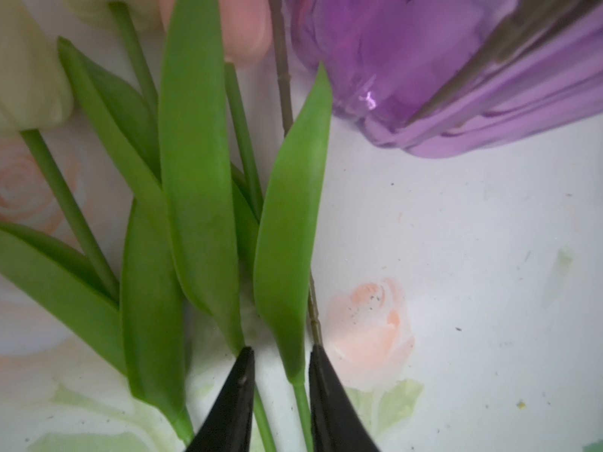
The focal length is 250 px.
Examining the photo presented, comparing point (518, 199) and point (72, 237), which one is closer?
point (72, 237)

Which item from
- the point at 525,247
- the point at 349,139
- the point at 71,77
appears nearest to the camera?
the point at 71,77

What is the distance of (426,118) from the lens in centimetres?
8.1

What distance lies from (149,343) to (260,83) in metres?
0.100

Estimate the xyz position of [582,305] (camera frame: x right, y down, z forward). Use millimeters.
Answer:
(143, 38, 141)

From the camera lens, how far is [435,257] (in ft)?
0.405

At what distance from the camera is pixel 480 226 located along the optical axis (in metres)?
0.126

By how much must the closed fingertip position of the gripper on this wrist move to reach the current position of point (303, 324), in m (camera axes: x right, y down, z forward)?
(0.007, -0.013, 0.001)

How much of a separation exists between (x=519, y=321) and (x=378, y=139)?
11.4 cm

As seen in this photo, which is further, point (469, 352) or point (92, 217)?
point (469, 352)

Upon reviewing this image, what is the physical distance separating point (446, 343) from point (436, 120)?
0.101 m

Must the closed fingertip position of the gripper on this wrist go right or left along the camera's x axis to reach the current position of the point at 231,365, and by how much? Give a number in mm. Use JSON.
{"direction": "left", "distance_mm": 24}

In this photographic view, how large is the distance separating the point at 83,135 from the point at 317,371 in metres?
0.114

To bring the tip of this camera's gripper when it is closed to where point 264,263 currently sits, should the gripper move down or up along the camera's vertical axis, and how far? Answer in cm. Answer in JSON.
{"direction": "up", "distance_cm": 3.5}

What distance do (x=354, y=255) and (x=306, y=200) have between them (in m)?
0.045

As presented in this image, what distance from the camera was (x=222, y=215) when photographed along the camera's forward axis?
0.081 m

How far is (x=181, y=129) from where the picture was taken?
0.070 m

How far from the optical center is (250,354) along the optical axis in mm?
89

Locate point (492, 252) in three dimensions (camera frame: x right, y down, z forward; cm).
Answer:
(9.1, 1.2, 12.9)

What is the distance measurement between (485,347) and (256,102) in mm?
153

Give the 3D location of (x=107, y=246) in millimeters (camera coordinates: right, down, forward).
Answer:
(-75, 7, 93)

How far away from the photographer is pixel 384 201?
11.6 cm

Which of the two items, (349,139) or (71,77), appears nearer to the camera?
(71,77)

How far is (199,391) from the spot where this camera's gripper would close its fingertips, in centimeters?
4.4

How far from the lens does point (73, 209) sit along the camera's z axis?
83 millimetres

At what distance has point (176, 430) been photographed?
9.7 centimetres

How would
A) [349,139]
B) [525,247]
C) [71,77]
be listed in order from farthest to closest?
[525,247]
[349,139]
[71,77]
